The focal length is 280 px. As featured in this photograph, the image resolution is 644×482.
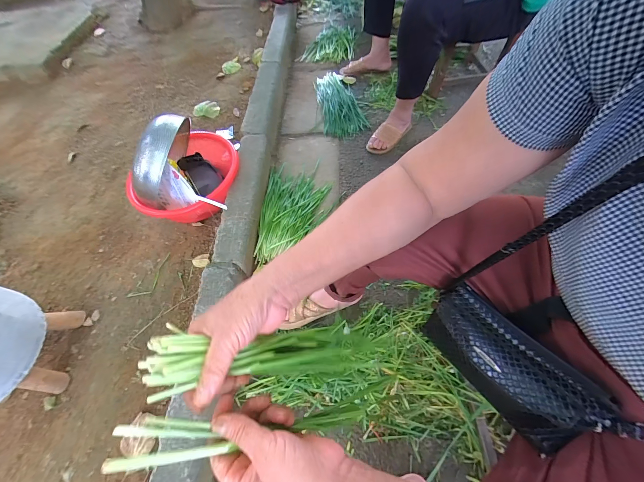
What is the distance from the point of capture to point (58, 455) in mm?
655

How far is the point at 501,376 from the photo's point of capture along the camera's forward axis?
322mm

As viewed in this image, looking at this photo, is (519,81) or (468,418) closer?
(519,81)

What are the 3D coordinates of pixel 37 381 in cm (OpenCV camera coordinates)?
(-69.9, 34.6, 69.1)

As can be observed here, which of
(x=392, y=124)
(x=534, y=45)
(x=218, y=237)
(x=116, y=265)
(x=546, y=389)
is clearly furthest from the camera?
(x=392, y=124)

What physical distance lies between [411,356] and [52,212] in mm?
1344

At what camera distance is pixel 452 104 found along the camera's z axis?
115.7cm

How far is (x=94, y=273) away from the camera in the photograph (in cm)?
90.3

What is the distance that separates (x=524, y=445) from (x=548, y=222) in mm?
269

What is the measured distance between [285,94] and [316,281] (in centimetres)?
128.4

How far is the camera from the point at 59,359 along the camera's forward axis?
77.9 cm

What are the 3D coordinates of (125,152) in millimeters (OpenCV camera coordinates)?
(-838, -377, 1200)

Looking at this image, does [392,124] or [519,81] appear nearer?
[519,81]

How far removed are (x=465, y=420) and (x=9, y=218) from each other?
5.305 feet

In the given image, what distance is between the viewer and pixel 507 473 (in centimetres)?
30.1

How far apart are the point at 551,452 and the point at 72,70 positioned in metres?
2.594

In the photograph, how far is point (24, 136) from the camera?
4.634ft

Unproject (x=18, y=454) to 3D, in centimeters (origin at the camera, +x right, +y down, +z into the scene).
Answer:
(-71.9, 50.6, 66.6)

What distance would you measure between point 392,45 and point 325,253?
1.463m

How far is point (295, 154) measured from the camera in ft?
3.785

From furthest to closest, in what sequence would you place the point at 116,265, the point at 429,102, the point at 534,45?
1. the point at 429,102
2. the point at 116,265
3. the point at 534,45

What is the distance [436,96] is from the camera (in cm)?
118.6

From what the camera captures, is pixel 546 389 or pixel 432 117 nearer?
pixel 546 389
